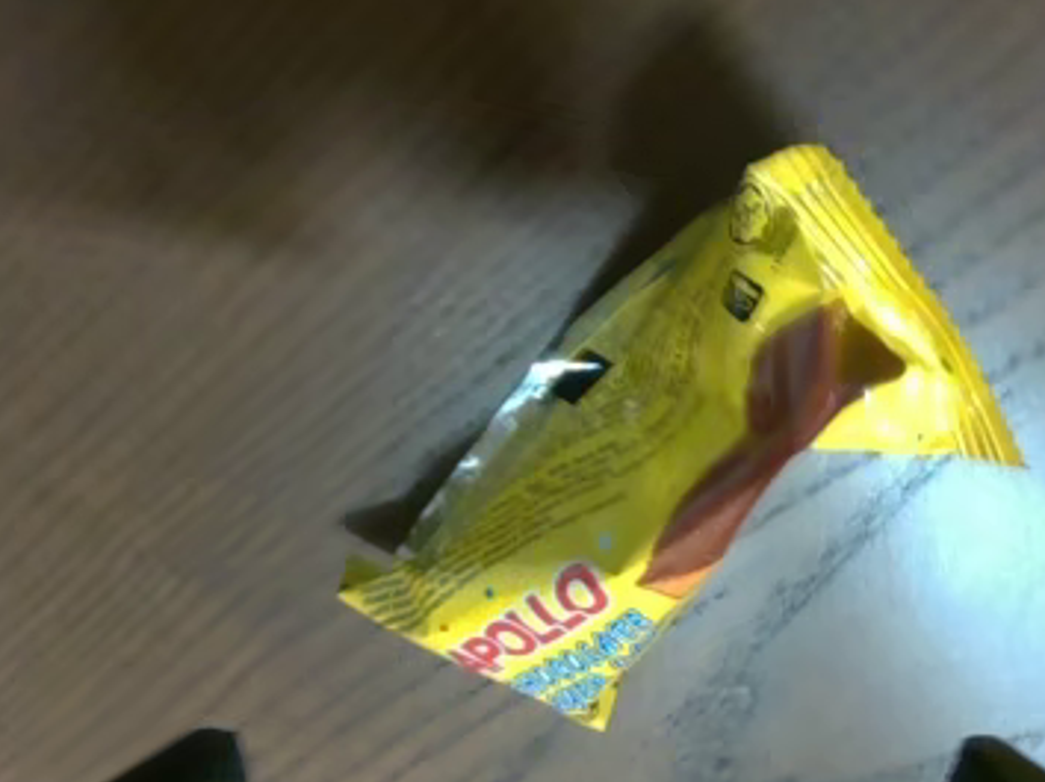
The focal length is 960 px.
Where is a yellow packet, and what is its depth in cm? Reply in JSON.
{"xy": [768, 343], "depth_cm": 12.0}
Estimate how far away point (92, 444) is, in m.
0.17
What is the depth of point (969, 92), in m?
0.14
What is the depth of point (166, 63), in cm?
14.0
